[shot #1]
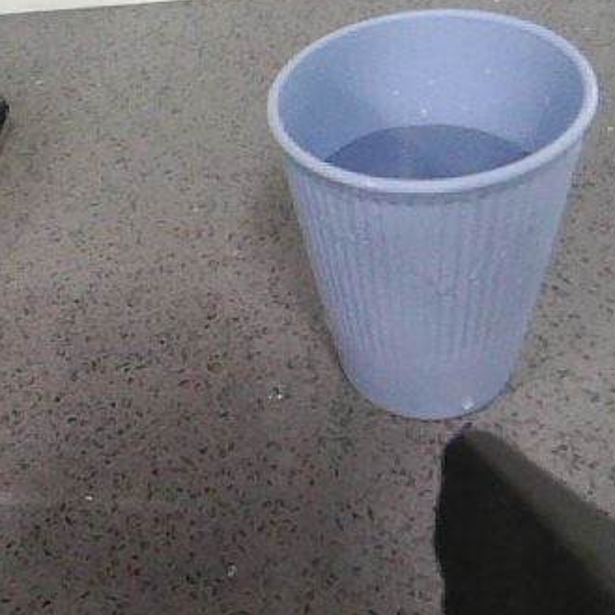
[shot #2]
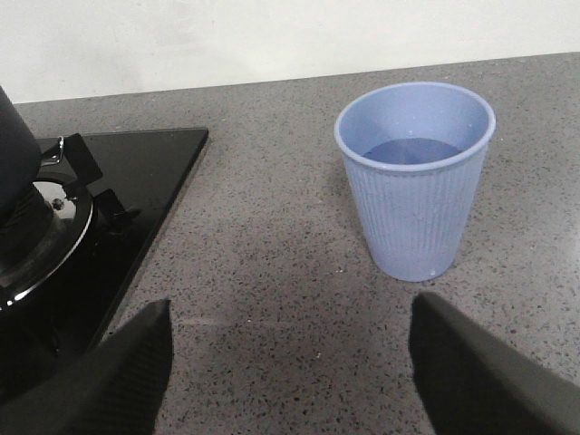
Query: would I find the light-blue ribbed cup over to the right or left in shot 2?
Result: right
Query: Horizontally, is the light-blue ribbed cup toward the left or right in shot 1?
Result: right
